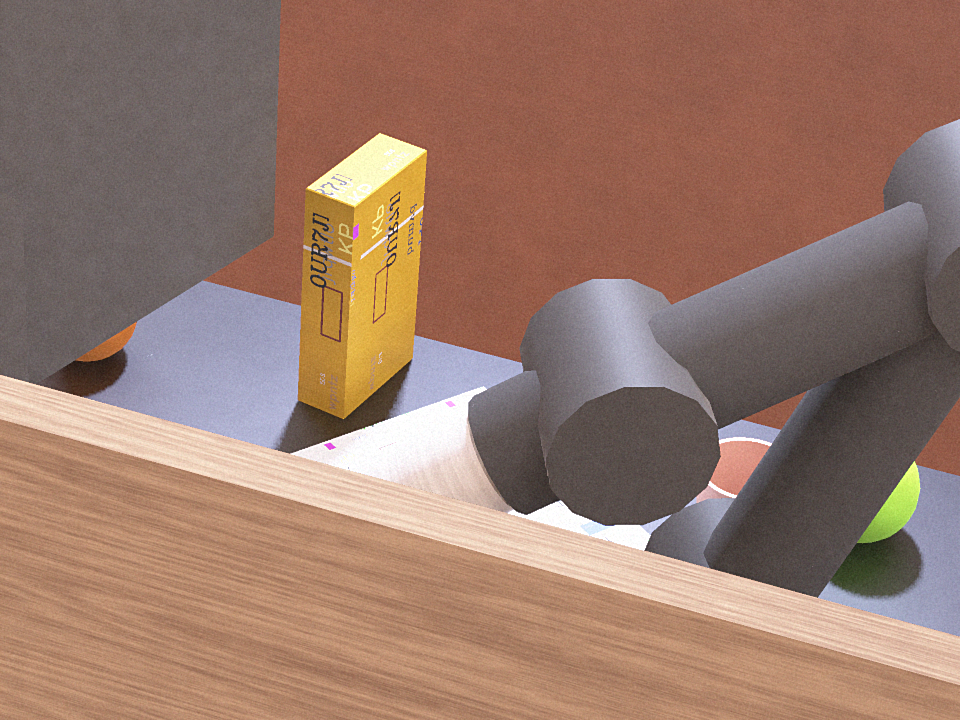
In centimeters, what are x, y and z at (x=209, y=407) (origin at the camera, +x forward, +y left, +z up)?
(179.5, 18.5, -3.3)

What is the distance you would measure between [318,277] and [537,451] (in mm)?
442

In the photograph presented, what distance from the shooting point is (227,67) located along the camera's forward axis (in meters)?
1.63

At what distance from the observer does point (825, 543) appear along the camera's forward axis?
55.97 inches

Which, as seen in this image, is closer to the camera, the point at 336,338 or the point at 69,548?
the point at 69,548

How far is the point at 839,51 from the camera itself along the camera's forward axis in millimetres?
2051

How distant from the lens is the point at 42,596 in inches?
31.86

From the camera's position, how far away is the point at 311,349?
5.834 feet

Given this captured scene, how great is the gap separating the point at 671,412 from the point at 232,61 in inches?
18.22

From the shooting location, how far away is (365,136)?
2.24m

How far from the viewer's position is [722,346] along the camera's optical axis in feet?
4.34

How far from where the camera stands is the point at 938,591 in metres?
1.69

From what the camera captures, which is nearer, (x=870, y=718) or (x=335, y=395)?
(x=870, y=718)

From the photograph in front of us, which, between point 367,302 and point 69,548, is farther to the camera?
point 367,302

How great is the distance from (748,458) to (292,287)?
77.9 cm

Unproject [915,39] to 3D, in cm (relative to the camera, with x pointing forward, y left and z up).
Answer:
(202.4, -33.7, 24.8)

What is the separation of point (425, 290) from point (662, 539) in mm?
840
